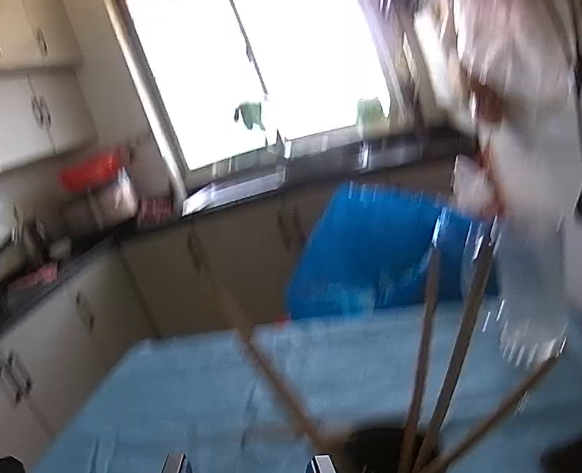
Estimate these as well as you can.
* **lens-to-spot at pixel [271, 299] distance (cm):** 168
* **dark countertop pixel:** [86, 253]
